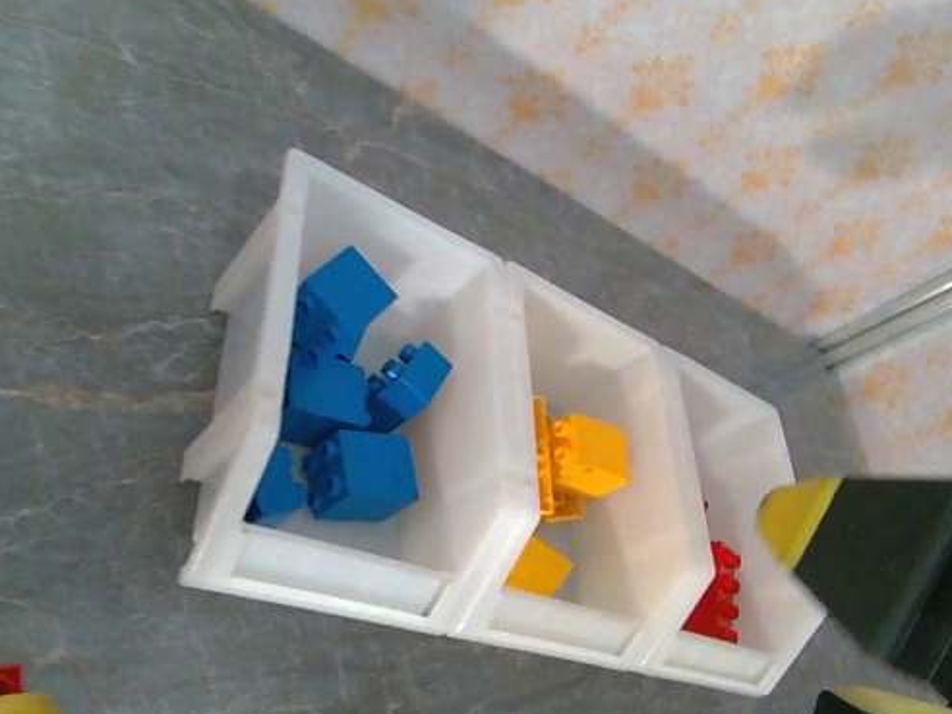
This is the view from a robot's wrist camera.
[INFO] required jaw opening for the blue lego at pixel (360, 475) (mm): 49
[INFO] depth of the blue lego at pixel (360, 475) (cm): 33.3
